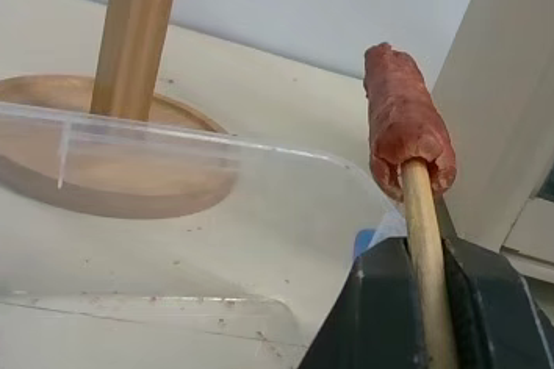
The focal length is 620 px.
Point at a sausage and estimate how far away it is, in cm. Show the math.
Pixel: (406, 124)
Opposite edges: (369, 125), (439, 114)
Span in pixels = sqrt((439 - 369)**2 + (125 - 114)**2) = 71 px
Actual span ~ 1.4 cm
Distance from the camera = focal length * actual span / span in pixels = 620 * 1.4 / 71 = 12.2 cm
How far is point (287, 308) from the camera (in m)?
0.269
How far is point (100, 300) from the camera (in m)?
0.233
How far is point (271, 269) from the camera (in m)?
0.275
